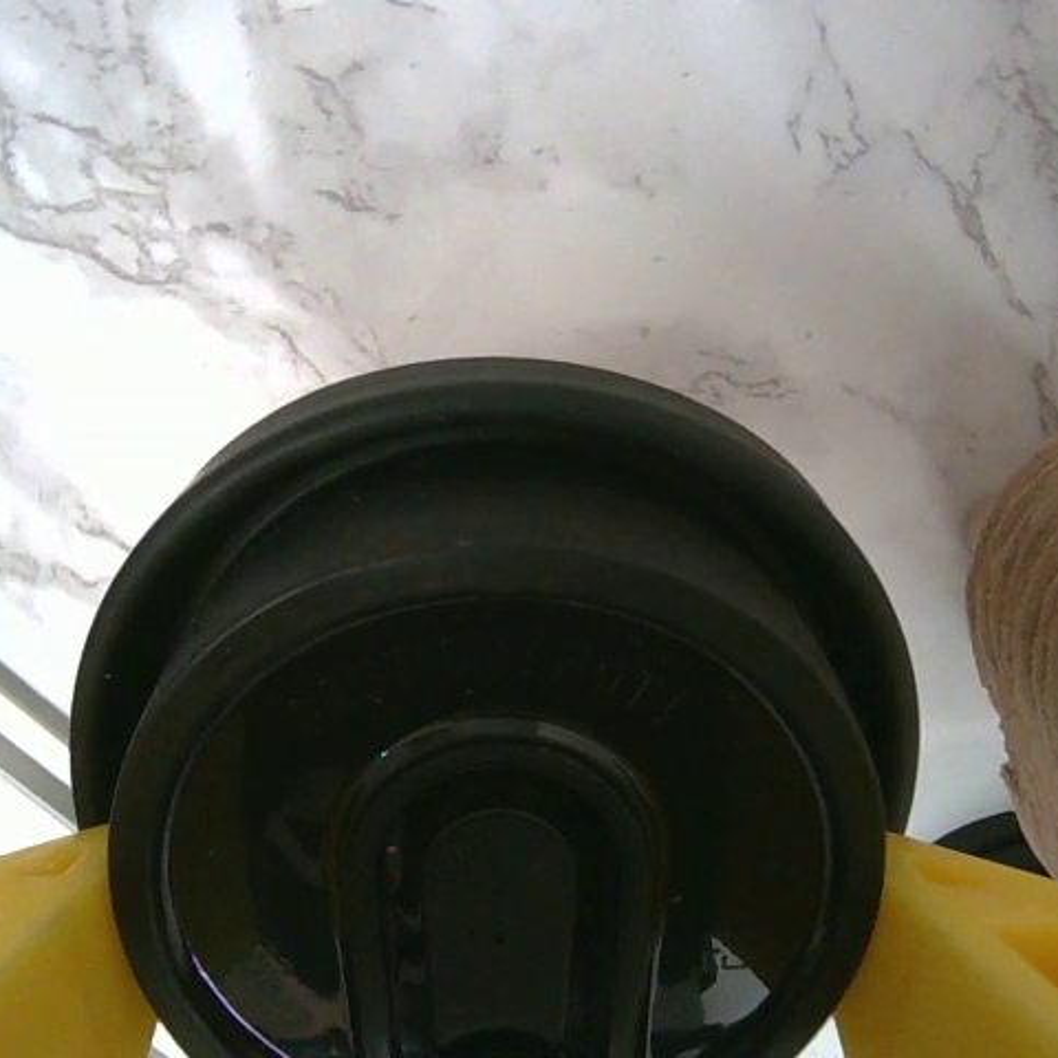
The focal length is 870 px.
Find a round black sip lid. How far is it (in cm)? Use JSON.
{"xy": [494, 728], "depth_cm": 7.4}
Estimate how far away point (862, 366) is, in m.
0.187
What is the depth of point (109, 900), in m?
0.081
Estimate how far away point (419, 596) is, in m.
0.070
